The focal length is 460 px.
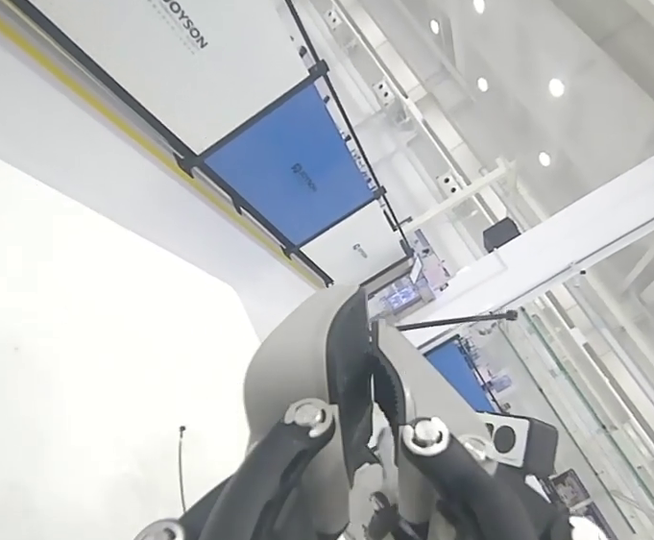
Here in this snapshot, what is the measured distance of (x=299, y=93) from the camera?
2521 mm

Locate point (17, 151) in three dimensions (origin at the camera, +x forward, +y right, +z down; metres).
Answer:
(1.474, -0.948, -0.357)

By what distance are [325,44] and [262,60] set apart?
400.6cm

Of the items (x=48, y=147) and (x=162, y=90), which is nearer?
(x=48, y=147)

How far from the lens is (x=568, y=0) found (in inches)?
154.32

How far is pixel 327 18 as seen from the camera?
594.4 centimetres

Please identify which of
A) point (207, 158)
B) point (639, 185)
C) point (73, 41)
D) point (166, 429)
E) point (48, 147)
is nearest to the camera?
point (166, 429)

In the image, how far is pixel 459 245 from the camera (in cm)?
525.6

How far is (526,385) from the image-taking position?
16.126 feet

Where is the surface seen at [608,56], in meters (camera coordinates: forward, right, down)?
(3.688, 2.394, -1.811)

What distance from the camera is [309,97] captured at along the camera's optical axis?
2.561 m

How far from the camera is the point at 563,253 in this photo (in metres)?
3.257

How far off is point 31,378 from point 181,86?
2.198 m

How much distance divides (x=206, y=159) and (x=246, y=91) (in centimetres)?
45.2

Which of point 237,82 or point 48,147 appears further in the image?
point 237,82

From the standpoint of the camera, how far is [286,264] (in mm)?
3447

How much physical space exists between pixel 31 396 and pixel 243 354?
1.190 feet

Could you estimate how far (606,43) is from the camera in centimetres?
371.3

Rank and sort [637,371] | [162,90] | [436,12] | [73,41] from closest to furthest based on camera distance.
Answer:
[73,41]
[162,90]
[637,371]
[436,12]

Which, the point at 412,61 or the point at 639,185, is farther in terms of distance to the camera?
the point at 412,61

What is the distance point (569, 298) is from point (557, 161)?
5.441ft

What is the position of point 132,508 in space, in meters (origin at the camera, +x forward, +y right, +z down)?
(0.345, -0.158, 0.193)

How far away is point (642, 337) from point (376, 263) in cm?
315.4
